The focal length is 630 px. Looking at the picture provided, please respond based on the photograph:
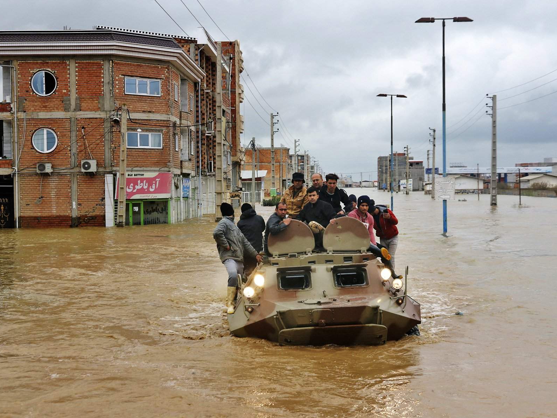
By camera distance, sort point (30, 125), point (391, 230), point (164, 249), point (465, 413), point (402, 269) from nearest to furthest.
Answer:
1. point (465, 413)
2. point (391, 230)
3. point (402, 269)
4. point (164, 249)
5. point (30, 125)

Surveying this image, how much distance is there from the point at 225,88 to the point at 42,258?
35.2 meters

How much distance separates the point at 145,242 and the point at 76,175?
9.71 meters

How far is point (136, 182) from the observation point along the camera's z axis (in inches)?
1272

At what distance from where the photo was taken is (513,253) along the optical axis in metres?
20.9

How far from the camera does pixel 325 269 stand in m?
8.84

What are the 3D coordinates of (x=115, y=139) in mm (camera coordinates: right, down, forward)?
(-8418, -3576, 32022)

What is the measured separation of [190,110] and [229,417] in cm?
3401

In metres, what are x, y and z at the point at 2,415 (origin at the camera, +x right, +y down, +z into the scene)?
(-2.71, 2.03, 6.11)

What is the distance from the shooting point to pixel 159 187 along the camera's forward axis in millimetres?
33020

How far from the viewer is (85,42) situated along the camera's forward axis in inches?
1217

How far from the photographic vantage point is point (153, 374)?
7.48 metres

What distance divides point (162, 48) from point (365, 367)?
2771cm

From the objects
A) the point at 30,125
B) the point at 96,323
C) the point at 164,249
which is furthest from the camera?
the point at 30,125

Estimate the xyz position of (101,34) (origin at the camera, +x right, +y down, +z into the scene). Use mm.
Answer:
(-8971, -8795, 31254)

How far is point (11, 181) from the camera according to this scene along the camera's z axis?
32.8 metres

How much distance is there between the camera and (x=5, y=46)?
30.8 m

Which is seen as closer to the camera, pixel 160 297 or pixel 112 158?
pixel 160 297

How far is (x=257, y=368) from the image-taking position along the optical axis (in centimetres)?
766

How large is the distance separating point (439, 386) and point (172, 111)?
94.4ft

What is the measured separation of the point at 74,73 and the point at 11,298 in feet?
70.4

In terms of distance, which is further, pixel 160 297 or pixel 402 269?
pixel 402 269

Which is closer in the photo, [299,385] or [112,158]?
[299,385]
